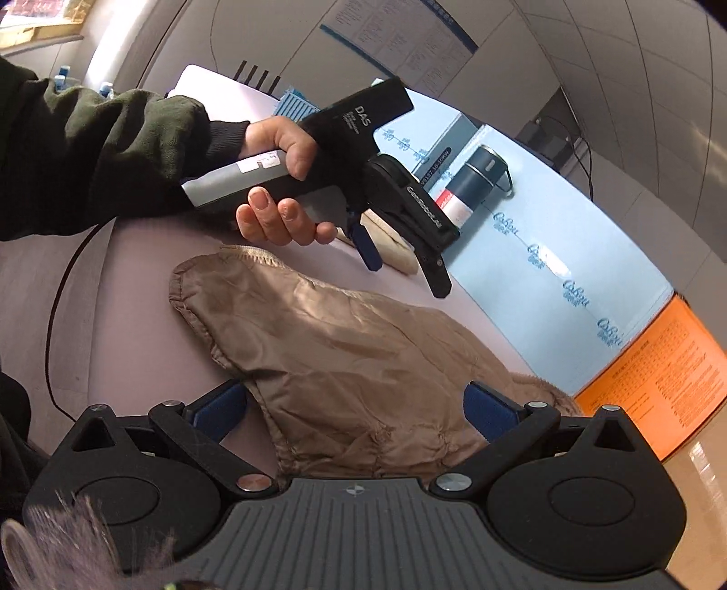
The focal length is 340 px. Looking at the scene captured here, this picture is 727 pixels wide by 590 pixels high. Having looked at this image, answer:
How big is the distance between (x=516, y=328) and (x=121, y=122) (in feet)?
1.948

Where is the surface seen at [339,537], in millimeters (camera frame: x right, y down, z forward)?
(-2, 37, 44)

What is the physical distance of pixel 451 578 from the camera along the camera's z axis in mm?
35

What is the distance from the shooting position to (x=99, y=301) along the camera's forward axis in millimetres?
153

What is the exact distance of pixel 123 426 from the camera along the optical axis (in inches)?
2.79

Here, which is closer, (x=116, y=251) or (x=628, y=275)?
(x=116, y=251)

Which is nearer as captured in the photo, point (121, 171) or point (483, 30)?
point (121, 171)

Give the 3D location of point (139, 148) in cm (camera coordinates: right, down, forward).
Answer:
(-14.9, -10.8, 18.4)

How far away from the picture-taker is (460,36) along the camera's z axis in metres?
2.008

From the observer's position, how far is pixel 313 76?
6.435 ft

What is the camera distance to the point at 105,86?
1017 mm

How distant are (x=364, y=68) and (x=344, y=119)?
7.948 ft

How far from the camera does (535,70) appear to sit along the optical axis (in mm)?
2408

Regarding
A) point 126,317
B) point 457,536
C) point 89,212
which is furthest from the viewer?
point 89,212

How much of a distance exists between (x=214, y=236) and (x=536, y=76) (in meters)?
3.694

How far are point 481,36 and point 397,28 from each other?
815 millimetres

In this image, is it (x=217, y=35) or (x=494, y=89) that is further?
(x=494, y=89)

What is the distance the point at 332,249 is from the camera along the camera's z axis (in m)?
0.362

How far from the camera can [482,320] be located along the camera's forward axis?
20.50 inches

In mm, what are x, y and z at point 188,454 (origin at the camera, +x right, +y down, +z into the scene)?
(-36, 34, 64)

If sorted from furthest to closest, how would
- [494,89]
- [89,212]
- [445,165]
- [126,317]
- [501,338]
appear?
[494,89] > [445,165] > [501,338] > [89,212] > [126,317]

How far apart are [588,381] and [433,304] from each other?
0.304 m

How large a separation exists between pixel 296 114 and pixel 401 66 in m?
2.024
